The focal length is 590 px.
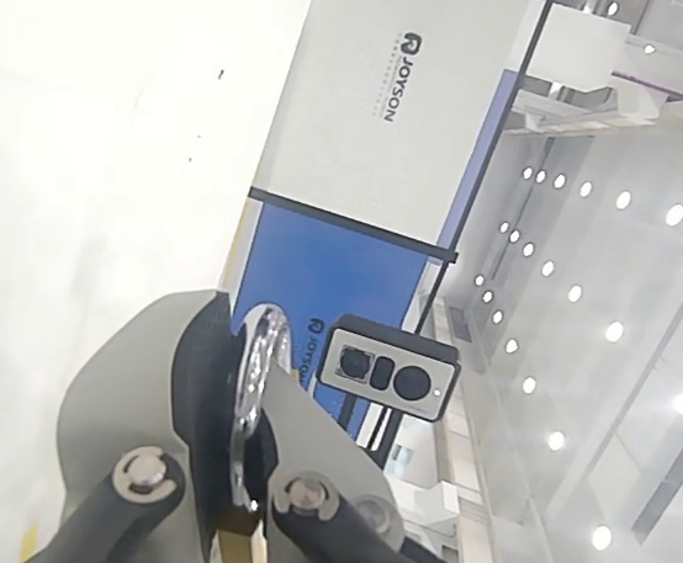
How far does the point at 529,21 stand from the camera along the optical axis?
8.922 feet

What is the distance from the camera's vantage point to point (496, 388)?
7.410 m

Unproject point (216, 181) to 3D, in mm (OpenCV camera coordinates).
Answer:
(-111, -89, 528)

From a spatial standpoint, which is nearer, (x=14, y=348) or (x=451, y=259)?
(x=14, y=348)

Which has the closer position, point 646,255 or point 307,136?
point 307,136

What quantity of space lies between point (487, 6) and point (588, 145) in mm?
5222

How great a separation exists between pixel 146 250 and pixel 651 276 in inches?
258.56

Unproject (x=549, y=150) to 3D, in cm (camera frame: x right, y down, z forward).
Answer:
(245.1, -153.6, 765.5)

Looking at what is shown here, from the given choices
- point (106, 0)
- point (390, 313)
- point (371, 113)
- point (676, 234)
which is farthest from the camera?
point (676, 234)

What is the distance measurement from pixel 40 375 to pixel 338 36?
2802 millimetres

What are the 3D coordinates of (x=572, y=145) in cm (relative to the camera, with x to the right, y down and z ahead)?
(267.1, -156.0, 752.2)

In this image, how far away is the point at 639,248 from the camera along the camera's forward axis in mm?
6415

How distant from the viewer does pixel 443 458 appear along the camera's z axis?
22.182ft

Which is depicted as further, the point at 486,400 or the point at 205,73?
the point at 486,400

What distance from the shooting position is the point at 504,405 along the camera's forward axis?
7193 mm

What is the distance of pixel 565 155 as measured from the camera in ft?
24.749

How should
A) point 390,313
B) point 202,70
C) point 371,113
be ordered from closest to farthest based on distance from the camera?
point 202,70 < point 371,113 < point 390,313

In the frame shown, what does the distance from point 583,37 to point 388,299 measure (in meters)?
4.041

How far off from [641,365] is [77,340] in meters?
6.338

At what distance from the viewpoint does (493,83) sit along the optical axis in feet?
9.164

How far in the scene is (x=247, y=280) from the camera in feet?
10.736

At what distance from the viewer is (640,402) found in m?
5.814

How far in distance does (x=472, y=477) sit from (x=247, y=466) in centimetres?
712.3
